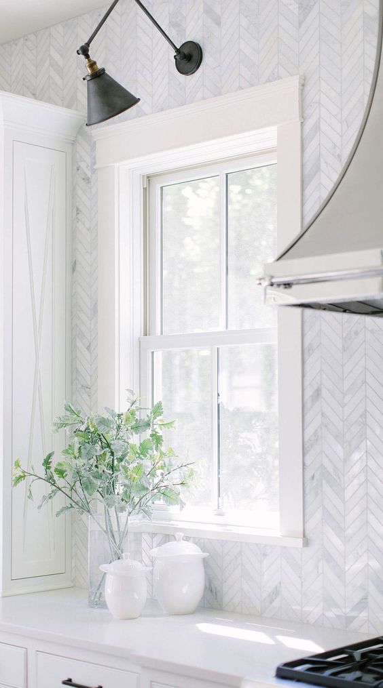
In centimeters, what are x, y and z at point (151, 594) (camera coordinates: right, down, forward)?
(-14, 87, 294)

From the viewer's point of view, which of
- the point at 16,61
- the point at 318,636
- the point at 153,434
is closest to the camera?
the point at 318,636

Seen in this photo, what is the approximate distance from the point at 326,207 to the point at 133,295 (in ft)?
4.81

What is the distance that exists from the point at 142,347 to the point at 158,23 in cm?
117

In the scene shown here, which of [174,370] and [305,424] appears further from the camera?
[174,370]

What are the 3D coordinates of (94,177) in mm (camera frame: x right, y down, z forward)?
(-369, -637, 3229)

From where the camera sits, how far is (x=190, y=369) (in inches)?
119

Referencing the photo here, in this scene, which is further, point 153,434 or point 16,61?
point 16,61

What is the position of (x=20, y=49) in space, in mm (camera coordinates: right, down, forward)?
(-706, -1221, 3498)

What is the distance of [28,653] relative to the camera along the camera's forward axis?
8.27 feet

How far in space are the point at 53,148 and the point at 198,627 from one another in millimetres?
1835

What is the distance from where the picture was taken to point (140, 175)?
3186mm

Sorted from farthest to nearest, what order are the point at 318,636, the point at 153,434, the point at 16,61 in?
1. the point at 16,61
2. the point at 153,434
3. the point at 318,636

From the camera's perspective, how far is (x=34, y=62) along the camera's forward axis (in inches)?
136

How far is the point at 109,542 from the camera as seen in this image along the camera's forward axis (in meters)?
2.78

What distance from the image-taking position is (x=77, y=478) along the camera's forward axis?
2.76 metres

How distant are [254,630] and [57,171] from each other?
72.3 inches

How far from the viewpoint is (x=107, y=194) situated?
10.3ft

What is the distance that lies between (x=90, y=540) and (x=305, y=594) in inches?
28.7

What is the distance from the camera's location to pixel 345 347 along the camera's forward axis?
8.19ft

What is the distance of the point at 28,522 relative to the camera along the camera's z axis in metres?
3.08

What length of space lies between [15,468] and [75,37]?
1.69 metres
